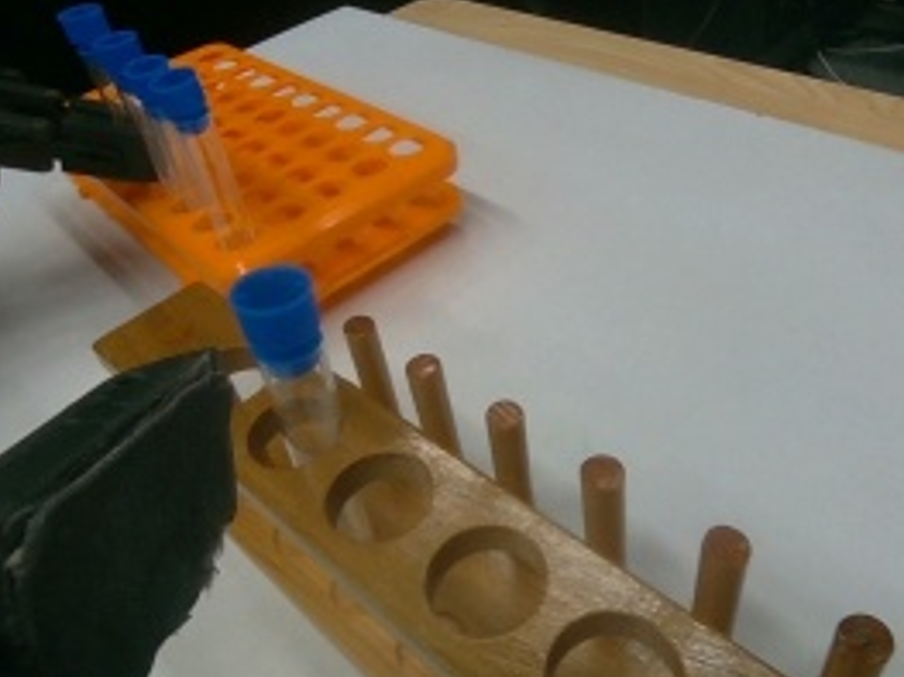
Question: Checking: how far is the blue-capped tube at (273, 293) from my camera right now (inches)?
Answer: Looks like 5.8 in.

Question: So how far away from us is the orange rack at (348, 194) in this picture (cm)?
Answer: Roughly 32.3 cm from the viewpoint.

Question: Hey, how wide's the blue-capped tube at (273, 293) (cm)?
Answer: Just about 1.3 cm.

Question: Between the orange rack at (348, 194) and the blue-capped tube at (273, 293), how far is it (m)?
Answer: That's roughly 0.184 m.

